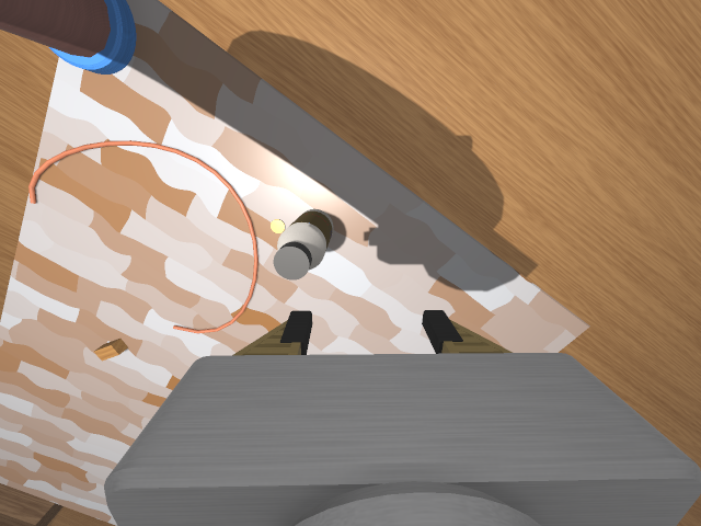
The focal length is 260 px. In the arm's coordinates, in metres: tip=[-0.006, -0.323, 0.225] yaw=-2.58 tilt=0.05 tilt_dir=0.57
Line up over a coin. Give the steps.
Coin: at (277, 226)
Spot straight below the gripper: (362, 216)
Offset right in the picture ≈ -0.109 m
Offset up in the picture ≈ -0.013 m
Picture right, in the arm's axes = (cos(yaw), sin(yaw)) = (cos(-2.58), sin(-2.58)) = (-0.846, -0.533)
Picture up, in the arm's axes = (-sin(yaw), cos(yaw)) = (0.533, -0.846)
Move = offset right × picture right + offset up × picture up = -0.109 × (-0.846, -0.533) + (-0.013) × (0.533, -0.846) = (0.085, 0.069) m
Target = tip + move = (-0.006, -0.323) + (0.085, 0.069) = (0.079, -0.254) m
Length of the move = √(0.085² + 0.069²) = 0.109 m
Lined up already (within 0.02 m)? 0.109 ≥ 0.02, so no
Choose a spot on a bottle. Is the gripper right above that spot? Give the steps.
Bottle: at (303, 244)
Spot straight below the gripper: (362, 216)
Offset right in the picture ≈ -0.052 m
Offset up in the picture ≈ -0.003 m
Picture right, in the arm's axes = (cos(yaw), sin(yaw)) = (cos(-2.58), sin(-2.58)) = (-0.846, -0.533)
Picture up, in the arm's axes = (-sin(yaw), cos(yaw)) = (0.533, -0.846)
Move = offset right × picture right + offset up × picture up = -0.052 × (-0.846, -0.533) + (-0.003) × (0.533, -0.846) = (0.042, 0.030) m
Target = tip + move = (-0.006, -0.323) + (0.042, 0.030) = (0.036, -0.293) m
Length of the move = √(0.042² + 0.030²) = 0.052 m
Lined up (within 0.02 m)? 0.052 ≥ 0.02, so no
